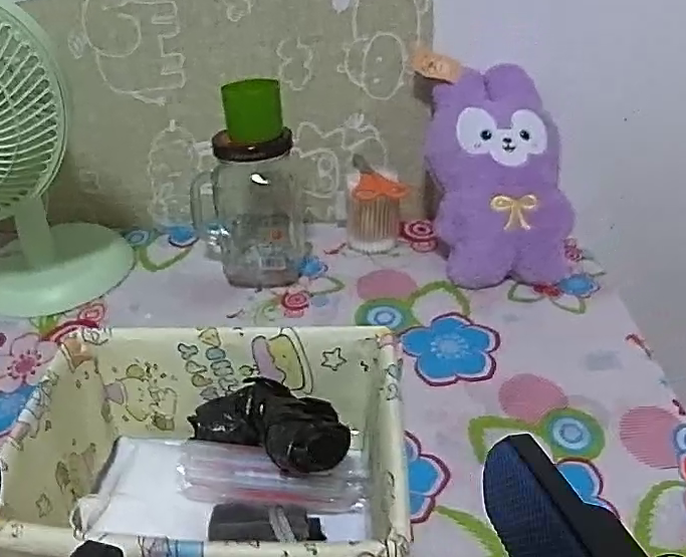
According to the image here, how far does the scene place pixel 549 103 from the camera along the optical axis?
0.633 m

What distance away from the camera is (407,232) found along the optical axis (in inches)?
26.16

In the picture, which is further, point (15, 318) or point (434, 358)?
point (15, 318)

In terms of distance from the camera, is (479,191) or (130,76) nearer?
(479,191)

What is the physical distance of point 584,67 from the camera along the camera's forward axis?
612mm

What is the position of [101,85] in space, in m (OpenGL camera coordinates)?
(-0.257, 0.211, -0.613)

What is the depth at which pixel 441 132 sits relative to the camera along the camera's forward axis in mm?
578

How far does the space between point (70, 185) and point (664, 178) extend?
71.3cm

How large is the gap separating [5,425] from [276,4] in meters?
0.467

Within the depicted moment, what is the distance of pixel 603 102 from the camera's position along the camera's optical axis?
632mm

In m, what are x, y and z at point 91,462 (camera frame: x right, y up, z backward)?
(-0.151, -0.115, -0.346)

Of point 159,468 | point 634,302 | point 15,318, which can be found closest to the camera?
point 159,468

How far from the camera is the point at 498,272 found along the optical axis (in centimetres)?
55.7

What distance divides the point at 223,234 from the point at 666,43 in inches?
20.89

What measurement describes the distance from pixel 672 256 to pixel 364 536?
610 mm

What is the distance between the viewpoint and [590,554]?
0.079 meters

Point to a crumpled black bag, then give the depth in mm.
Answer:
[276,429], 321 mm

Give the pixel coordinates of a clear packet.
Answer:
[276, 479]

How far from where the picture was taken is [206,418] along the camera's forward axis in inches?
13.70
